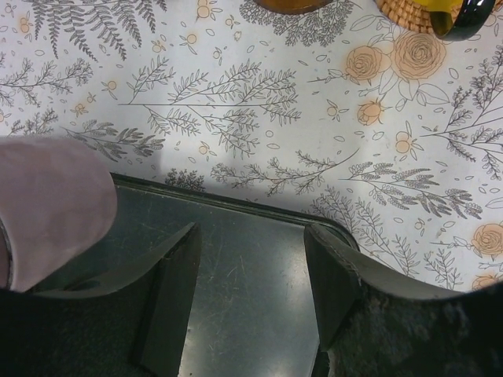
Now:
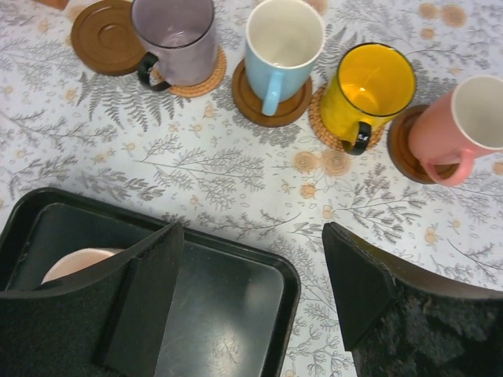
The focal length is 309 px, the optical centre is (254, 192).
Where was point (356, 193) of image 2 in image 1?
[456, 105]
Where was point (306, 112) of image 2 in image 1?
out of view
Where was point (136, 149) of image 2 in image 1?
[119, 88]
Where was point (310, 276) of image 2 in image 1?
[376, 238]
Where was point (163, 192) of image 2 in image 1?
[163, 142]
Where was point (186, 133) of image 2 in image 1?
[177, 51]
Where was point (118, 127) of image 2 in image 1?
[90, 60]
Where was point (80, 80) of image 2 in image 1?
[29, 0]
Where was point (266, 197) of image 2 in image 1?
[304, 131]
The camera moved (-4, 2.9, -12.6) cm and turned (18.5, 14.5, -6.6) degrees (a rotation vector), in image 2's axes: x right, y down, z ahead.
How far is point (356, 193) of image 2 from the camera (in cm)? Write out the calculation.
In image 1: (456, 105)
Lens distortion: small
Without the rotation = (456, 105) rotated by (-18.5, -14.5, 6.6) degrees = (357, 227)
Shift in y = 227 − 193 = 34 px
Pixels from centre = 227 − 192 = 35 px
Depth = (focal length × move down − pixels from centre × move ahead) / shift = (309 × 2.9 − 35 × (-12.6)) / 34 = (896.1 − (-441)) / 34 = 1337.1 / 34 = 39.3 cm
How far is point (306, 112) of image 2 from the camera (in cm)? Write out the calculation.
In image 1: out of view, so can't triangulate
Depth by eye ≈ 41.6 cm
